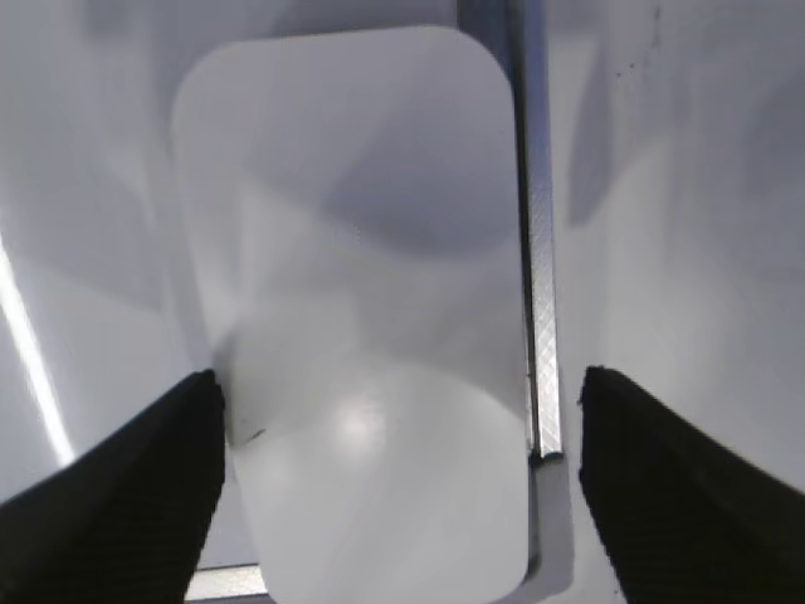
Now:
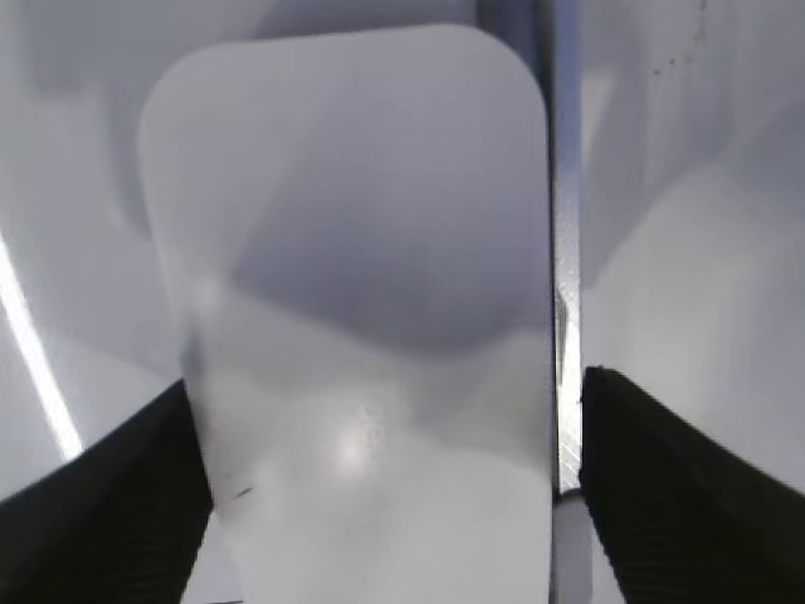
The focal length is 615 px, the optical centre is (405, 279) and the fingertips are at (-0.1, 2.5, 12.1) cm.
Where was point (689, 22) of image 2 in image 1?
[646, 31]
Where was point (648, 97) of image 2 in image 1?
[611, 95]
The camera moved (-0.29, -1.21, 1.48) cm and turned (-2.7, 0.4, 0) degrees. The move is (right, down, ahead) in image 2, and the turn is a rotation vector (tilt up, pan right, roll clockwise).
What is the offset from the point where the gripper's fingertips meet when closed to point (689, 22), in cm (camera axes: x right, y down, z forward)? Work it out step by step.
In image 1: (646, 31)
Lens distortion: small
With the camera's turn undone = (646, 31) rotated by (2.7, -0.4, 0) degrees = (646, -3)
Disparity in x = 646 - 689 = -43 px
Pixels from centre = 646 - 405 = 241 px
Depth = (focal length · move right - pixels from centre · move ahead) / disparity = (615 · (-0.29) - 241 · 1.48) / (-43) = (-178.35 - 356.68) / (-43) = -535.03 / (-43) = 12.4 cm
Right of the camera = (x - centre x) · depth / focal length = (689 - 405) · 12.4 / 615 = 5.7 cm
Down from the camera = (y - centre y) · depth / focal length = (22 - 279) · 12.4 / 615 = -5.2 cm
From the fingertips = (right, down, depth) - fingertips = (5.7, -5.2, 12.4) - (-0.1, 2.5, 12.1) = (5.8, -7.7, 0.3) cm
Would the fingertips close on that exact spot? no
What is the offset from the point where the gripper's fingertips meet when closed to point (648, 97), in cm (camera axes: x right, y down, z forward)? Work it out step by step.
In image 1: (611, 95)
Lens distortion: small
With the camera's turn undone = (611, 95) rotated by (2.7, -0.4, 0) degrees = (609, 63)
Disparity in x = 609 - 648 = -39 px
Pixels from centre = 609 - 405 = 204 px
Depth = (focal length · move right - pixels from centre · move ahead) / disparity = (615 · (-0.29) - 204 · 1.48) / (-39) = (-178.35 - 301.92) / (-39) = -480.27 / (-39) = 12.3 cm
Right of the camera = (x - centre x) · depth / focal length = (648 - 405) · 12.3 / 615 = 4.9 cm
Down from the camera = (y - centre y) · depth / focal length = (97 - 279) · 12.3 / 615 = -3.6 cm
From the fingertips = (right, down, depth) - fingertips = (4.9, -3.6, 12.3) - (-0.1, 2.5, 12.1) = (5.0, -6.1, 0.2) cm
Would the fingertips close on that exact spot? no
